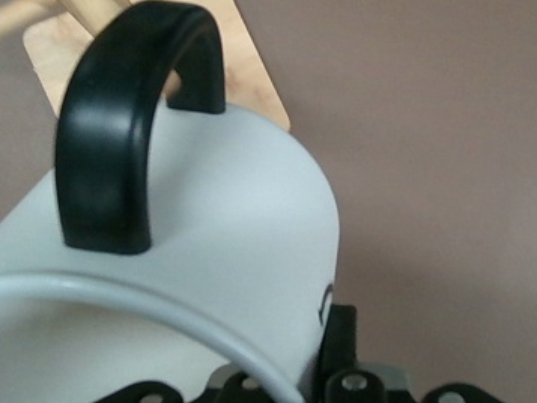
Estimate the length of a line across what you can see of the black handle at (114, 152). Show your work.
True span ≈ 5.5 cm
Opposite edges: (65, 242), (196, 5)
Span in pixels = √((196 - 65)² + (242 - 5)²) = 271 px
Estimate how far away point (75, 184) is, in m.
0.102
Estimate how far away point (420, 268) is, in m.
0.485
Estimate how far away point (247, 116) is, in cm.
16.5
